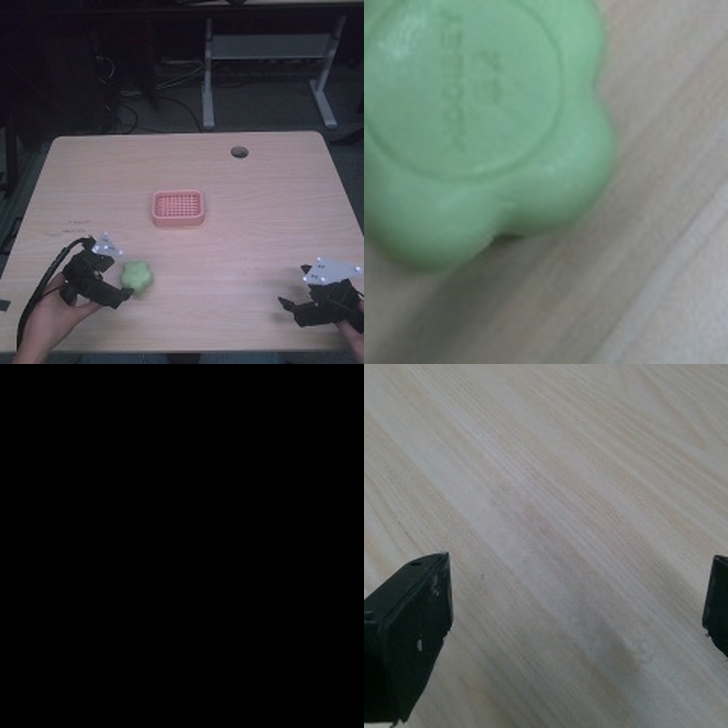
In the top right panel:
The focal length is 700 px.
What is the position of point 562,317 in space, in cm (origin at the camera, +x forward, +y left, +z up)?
(15.7, -0.3, -3.0)

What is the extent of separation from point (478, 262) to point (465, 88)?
0.151 ft

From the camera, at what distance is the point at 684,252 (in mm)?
165

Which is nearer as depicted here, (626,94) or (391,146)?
(391,146)

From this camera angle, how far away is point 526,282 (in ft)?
0.516

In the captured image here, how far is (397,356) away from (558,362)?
3.5cm

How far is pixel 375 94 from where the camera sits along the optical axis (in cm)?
12.4

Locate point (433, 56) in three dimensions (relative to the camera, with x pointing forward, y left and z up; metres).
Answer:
(0.127, 0.021, 0.023)

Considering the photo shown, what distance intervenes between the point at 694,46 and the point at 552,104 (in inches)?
2.36

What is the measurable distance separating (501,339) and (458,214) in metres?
0.042

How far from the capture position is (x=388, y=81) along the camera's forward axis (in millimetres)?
125

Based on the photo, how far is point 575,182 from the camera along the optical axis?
0.130 m

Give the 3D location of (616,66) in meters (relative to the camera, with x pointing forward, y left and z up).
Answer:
(0.171, -0.016, 0.028)

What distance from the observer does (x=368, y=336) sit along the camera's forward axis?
0.149 metres

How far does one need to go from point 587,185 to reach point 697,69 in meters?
0.058

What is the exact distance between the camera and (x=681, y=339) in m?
0.161

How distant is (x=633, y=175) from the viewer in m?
0.166

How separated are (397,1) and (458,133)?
2.8 cm

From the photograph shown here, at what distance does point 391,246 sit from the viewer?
4.96 inches
